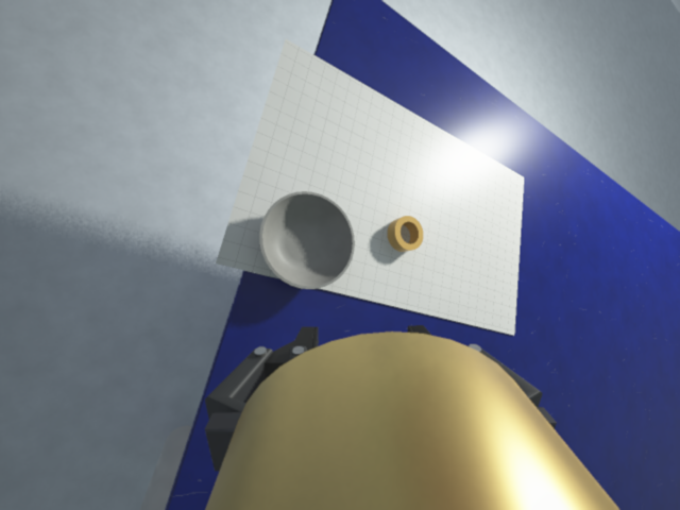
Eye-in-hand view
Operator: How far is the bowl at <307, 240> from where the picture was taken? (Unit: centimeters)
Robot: 32.2
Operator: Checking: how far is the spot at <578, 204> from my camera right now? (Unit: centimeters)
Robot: 60.0
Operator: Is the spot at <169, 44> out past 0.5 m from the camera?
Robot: yes
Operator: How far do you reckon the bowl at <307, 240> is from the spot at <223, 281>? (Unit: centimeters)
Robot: 64.7
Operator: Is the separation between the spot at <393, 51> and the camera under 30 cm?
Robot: no
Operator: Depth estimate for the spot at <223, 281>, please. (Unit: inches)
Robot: 34.0
